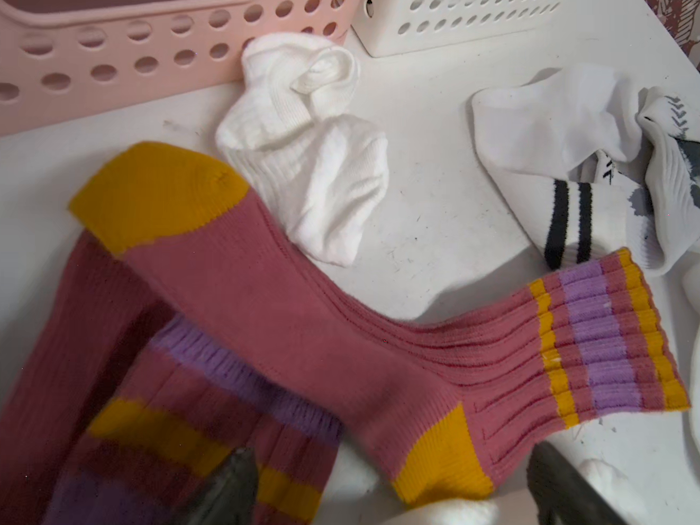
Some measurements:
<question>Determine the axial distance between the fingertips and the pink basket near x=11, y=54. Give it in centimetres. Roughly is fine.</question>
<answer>That'd be 6 cm.</answer>
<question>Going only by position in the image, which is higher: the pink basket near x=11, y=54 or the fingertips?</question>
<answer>In the image, the pink basket near x=11, y=54 appears higher than the fingertips.</answer>
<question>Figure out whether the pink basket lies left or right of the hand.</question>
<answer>Easy: left.</answer>
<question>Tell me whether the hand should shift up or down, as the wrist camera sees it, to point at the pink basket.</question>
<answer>It's up.</answer>
